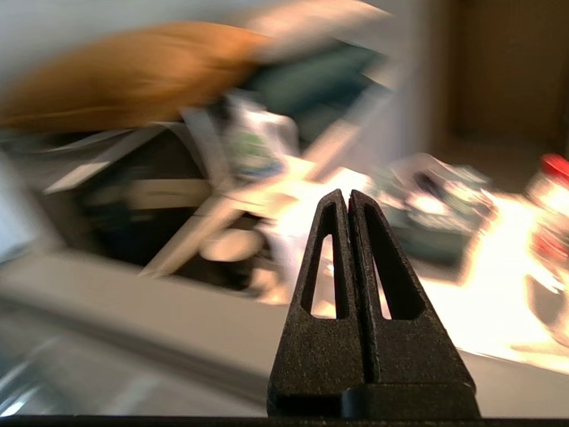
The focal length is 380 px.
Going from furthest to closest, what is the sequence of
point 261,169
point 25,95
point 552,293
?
point 261,169 > point 25,95 > point 552,293

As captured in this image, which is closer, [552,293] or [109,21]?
[552,293]

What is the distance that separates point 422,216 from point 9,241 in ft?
2.00

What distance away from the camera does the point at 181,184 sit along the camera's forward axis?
2.984ft

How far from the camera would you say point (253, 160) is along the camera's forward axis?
1112 millimetres

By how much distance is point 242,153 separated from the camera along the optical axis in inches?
43.34

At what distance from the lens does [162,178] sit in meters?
0.86

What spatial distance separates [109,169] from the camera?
0.74m

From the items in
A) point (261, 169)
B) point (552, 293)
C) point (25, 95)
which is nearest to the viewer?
point (552, 293)

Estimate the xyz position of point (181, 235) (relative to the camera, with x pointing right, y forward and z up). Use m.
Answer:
(-0.243, 0.926, -0.052)

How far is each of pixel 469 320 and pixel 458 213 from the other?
0.624 feet

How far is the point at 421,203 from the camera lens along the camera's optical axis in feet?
2.32

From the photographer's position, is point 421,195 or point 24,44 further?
point 24,44

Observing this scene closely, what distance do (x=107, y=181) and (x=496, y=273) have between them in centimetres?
72.9

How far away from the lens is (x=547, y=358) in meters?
0.50

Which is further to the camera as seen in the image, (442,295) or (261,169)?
(261,169)

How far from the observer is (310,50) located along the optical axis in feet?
3.71

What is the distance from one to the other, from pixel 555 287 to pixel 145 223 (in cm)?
78.2

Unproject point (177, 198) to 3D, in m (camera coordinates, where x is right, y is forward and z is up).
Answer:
(-0.247, 0.907, 0.034)

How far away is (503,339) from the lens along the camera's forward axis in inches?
21.46

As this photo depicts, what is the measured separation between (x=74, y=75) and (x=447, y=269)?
78.3cm

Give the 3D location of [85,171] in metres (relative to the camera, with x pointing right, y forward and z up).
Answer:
(-0.349, 0.695, 0.074)

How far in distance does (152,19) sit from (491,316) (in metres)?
1.30
